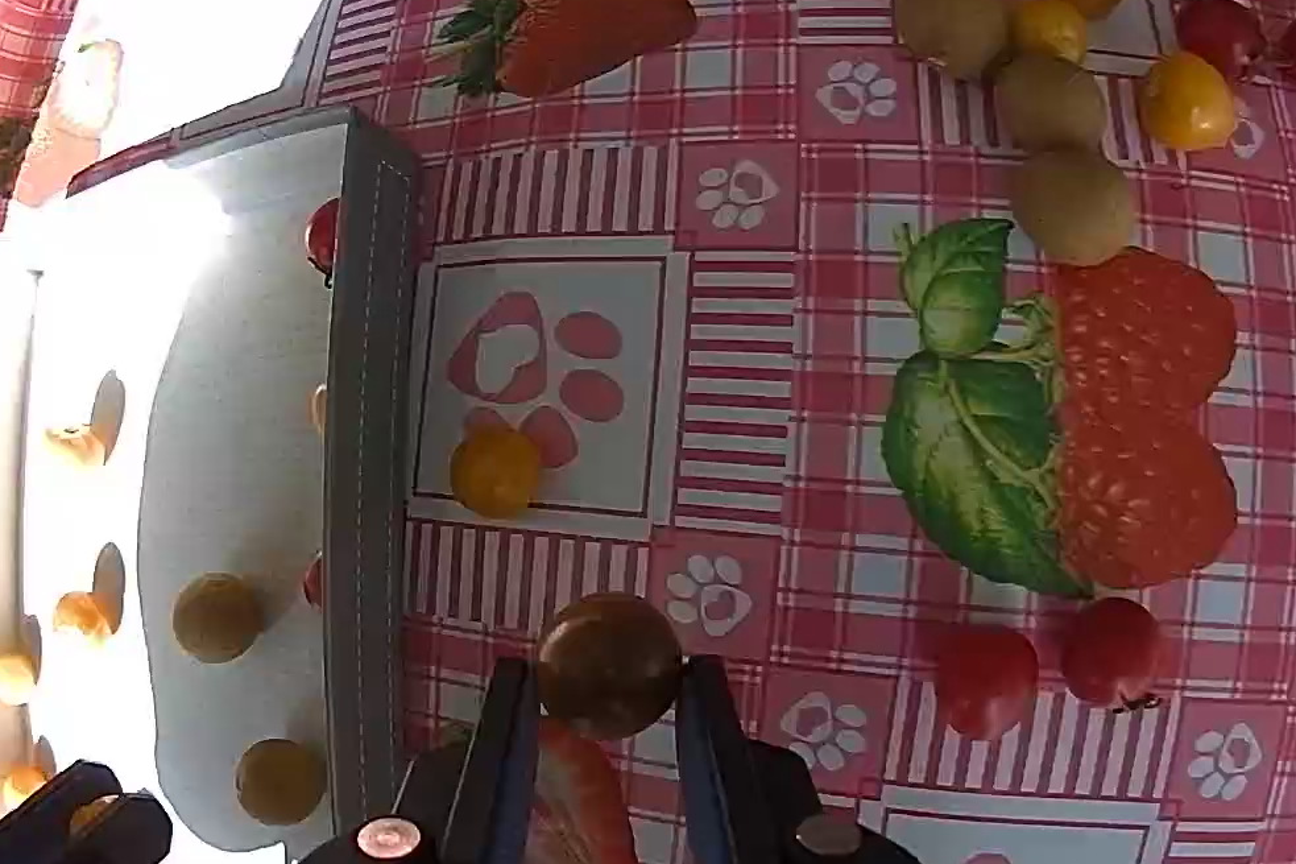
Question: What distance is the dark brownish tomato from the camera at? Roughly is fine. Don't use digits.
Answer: one hundred sixteen millimetres

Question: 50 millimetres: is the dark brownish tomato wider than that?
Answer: no

